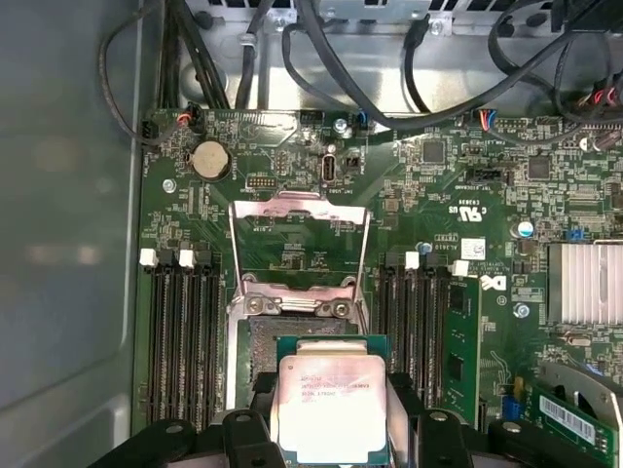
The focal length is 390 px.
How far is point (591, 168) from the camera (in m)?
0.210
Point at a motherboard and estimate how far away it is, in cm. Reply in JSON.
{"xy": [470, 241], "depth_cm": 20.9}
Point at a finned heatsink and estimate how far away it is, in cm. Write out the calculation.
Location: (585, 272)
Endpoints: (586, 245), (586, 323)
Apparent size = 323 - 245 = 78 px
Physical size ≈ 4.0 cm
Depth = focal length · physical size / apparent size = 390 · 4.0 / 78 = 20.0 cm
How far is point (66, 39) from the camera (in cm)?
15.2
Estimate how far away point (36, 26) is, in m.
0.134
